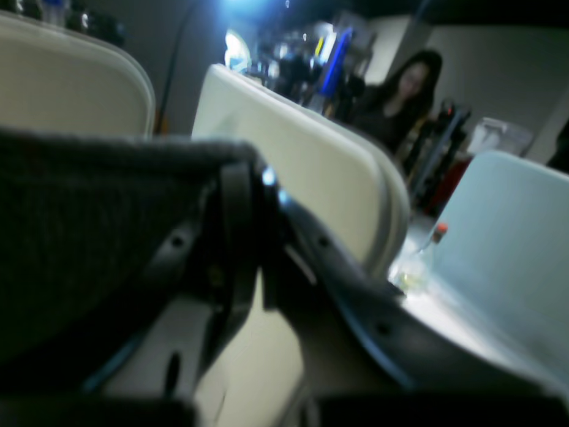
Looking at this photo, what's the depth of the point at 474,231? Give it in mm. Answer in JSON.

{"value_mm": 1128}

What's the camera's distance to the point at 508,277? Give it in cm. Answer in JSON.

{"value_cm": 104.1}

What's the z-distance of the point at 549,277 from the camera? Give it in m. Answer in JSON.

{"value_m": 0.965}

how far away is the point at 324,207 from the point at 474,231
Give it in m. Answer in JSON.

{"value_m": 1.002}

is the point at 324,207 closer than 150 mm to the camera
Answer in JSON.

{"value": false}

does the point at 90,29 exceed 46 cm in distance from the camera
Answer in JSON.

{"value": true}

